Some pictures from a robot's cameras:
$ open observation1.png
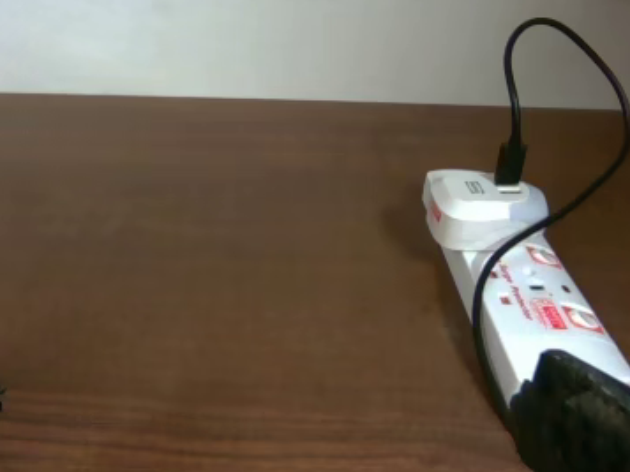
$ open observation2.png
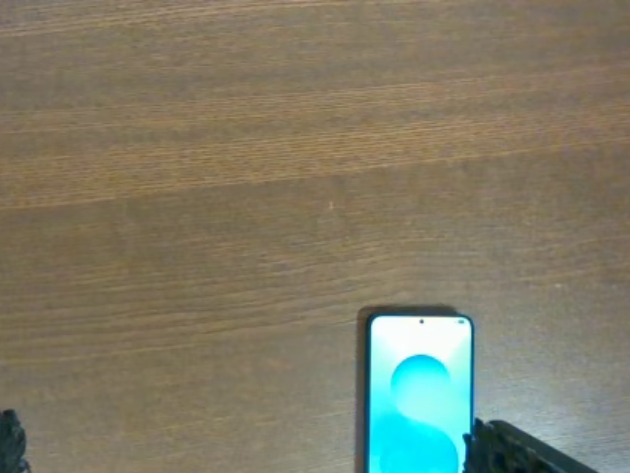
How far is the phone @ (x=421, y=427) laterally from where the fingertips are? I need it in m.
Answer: right 0.117 m
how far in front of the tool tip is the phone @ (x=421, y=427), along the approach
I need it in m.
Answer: around 0.185 m
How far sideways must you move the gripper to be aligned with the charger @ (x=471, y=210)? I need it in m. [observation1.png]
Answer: right 0.128 m
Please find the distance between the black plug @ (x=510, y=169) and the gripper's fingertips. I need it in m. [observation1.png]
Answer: around 0.312 m
